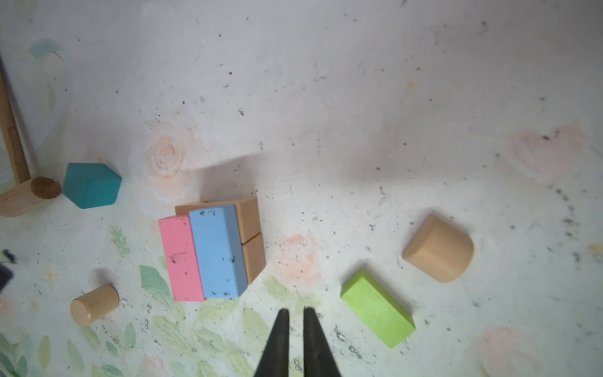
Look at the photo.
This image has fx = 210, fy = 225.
[request] how should the end effector move to reach the rounded tan block, relative to itself
Answer in a sentence.
[reply] The displacement from the fingertips to the rounded tan block in the end-effector frame is 4 inches right, 0 inches up and 2 inches forward.
[request] What planar move lines the claw up with the teal cube, no forward motion? Answer in a sentence.
[reply] For the TCP to aim directly at the teal cube, the required in-plane correction is 7 inches left and 0 inches up.
[request] Closer to the TCP: the light blue brick seen at (215,251) or the pink brick seen at (181,258)? Answer in a sentence.
[reply] Between the pink brick seen at (181,258) and the light blue brick seen at (215,251), the end-of-arm tool is nearest to the light blue brick.
[request] How much do the fingers need to go left or right to get in line with the small tan cylinder? Answer in a sentence.
[reply] The side-to-side move that centers the gripper on the small tan cylinder is 8 inches left.
[request] How much more must the gripper move forward for its fingers to be level with the small tan cylinder? Answer in a sentence.
[reply] The approach depth from the fingertips to the small tan cylinder is about 4 inches.
[request] How far off is the green brick seen at (377,308) from the hand's fingertips? Answer in a sentence.
[reply] From the end effector fingertips to the green brick seen at (377,308) it is 3 inches.
